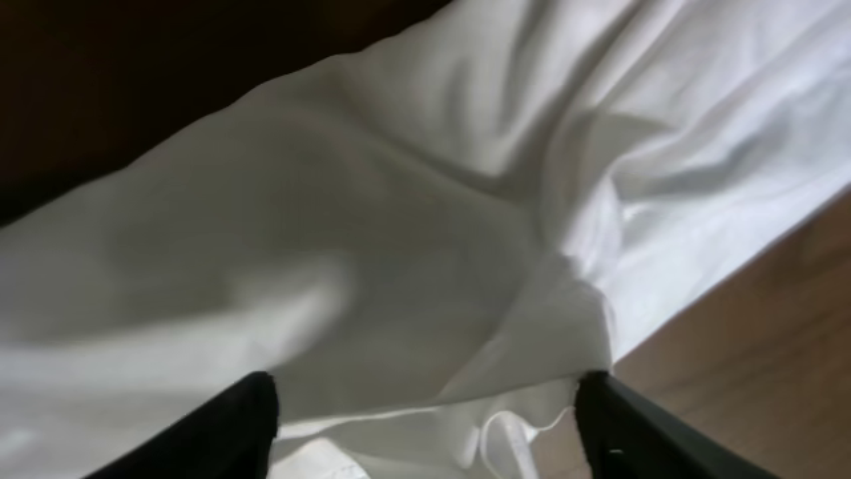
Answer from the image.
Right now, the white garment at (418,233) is 5.6 cm from the gripper tips.
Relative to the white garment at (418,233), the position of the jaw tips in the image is lower.
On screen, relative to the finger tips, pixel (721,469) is lower.
